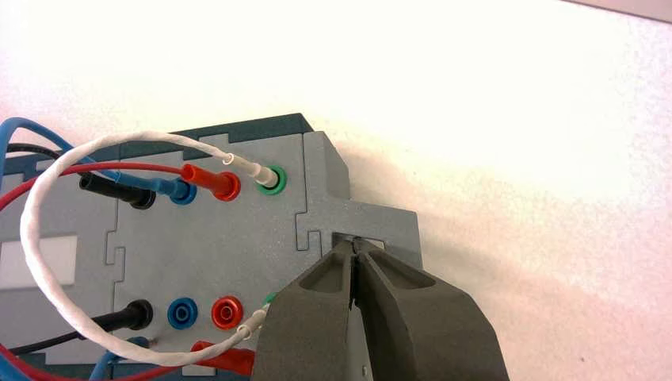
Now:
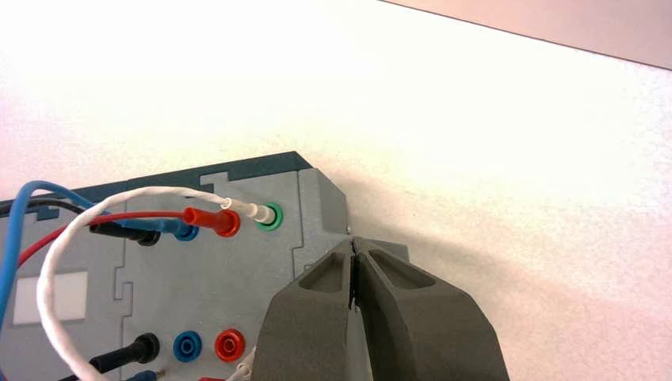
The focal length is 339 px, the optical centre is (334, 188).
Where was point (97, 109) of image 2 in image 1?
[87, 74]
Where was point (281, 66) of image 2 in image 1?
[282, 27]
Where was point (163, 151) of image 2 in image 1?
[159, 115]
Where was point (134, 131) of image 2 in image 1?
[128, 96]
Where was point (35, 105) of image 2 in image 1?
[20, 71]
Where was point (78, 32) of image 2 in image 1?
out of view
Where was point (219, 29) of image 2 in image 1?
out of view
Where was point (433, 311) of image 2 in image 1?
on the gripper
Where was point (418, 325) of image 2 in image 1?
on the gripper
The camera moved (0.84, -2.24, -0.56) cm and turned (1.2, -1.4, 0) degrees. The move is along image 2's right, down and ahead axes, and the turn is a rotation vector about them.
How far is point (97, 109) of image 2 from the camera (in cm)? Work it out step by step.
In image 1: (87, 74)
Lens distortion: small
Without the rotation = (87, 74) rotated by (-1.2, 1.4, 0) degrees = (101, 84)
Parallax in y = 84 - 109 = -25 px
Pixels from centre = 84 - 188 = -104 px
Depth = (focal length × move down - pixels from centre × move ahead) / parallax = (339 × (-2.24) - (-104) × (-0.56)) / (-25) = (-759.36 - 58.24) / (-25) = -817.6 / (-25) = 32.7 cm
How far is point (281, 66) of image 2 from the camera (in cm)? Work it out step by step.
In image 1: (282, 27)
Lens distortion: small
Without the rotation = (282, 27) rotated by (-1.2, 1.4, 0) degrees = (291, 36)
Parallax in y = 36 - 66 = -30 px
Pixels from centre = 36 - 188 = -152 px
Depth = (focal length × move down - pixels from centre × move ahead) / parallax = (339 × (-2.24) - (-152) × (-0.56)) / (-30) = (-759.36 - 85.12) / (-30) = -844.48 / (-30) = 28.1 cm
